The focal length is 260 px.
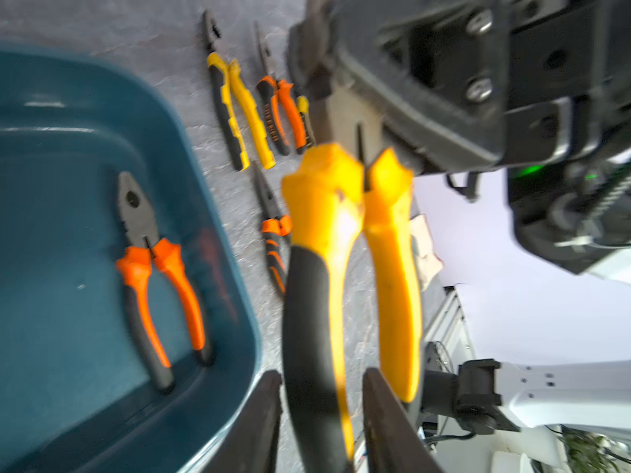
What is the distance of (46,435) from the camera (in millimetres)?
164

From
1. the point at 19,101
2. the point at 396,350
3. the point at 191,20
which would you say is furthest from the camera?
the point at 191,20

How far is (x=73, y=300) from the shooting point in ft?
0.60

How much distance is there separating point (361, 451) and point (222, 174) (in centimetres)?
29.3

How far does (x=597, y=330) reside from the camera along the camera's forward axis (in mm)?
552

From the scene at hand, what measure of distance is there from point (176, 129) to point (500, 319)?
78.0cm

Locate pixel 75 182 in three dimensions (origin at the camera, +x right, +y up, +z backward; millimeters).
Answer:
(-179, 38, -198)

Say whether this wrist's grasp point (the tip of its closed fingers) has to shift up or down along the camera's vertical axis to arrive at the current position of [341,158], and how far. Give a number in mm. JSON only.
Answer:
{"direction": "up", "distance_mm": 69}

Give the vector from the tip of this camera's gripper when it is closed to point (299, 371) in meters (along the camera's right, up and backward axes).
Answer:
(-0.005, 0.017, 0.027)

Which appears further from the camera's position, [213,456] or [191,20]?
[191,20]

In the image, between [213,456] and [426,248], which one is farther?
[426,248]

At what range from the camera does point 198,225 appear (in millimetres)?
216

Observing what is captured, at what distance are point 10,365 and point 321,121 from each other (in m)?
0.23

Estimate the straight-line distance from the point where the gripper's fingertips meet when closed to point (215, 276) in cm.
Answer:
14.9

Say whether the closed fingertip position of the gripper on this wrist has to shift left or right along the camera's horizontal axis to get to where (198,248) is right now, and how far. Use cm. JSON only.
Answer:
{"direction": "left", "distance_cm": 9.9}

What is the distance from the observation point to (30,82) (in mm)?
165

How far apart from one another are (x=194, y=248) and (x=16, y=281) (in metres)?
0.10

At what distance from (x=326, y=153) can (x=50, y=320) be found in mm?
217

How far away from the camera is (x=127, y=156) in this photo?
0.23m

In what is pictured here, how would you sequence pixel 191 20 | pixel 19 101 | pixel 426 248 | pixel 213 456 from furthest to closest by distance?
pixel 426 248, pixel 191 20, pixel 19 101, pixel 213 456

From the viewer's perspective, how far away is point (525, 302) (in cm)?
62.0

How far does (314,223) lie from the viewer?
0.228 feet

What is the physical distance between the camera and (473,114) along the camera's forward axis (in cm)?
8.6

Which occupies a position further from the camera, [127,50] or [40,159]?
[127,50]

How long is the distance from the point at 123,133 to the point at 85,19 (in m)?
0.10

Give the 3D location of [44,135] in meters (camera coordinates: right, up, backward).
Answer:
(-0.195, 0.068, -0.191)

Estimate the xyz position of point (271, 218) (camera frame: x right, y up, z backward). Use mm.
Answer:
(-51, 20, -309)
